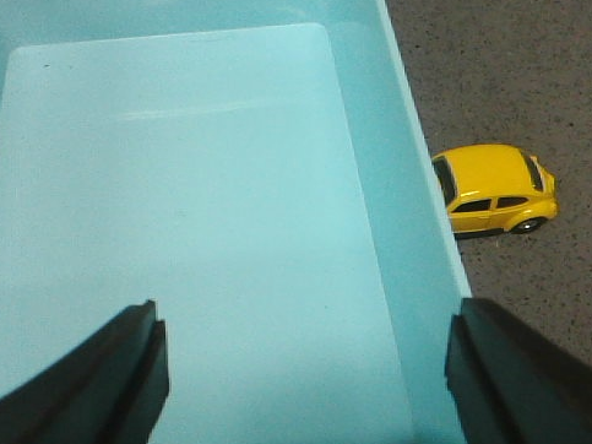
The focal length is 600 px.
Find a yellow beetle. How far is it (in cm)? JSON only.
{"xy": [497, 189], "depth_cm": 31.5}
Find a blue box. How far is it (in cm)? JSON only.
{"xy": [170, 119], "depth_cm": 37.8}
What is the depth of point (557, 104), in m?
0.391
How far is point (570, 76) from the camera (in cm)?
40.4
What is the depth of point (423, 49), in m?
0.415
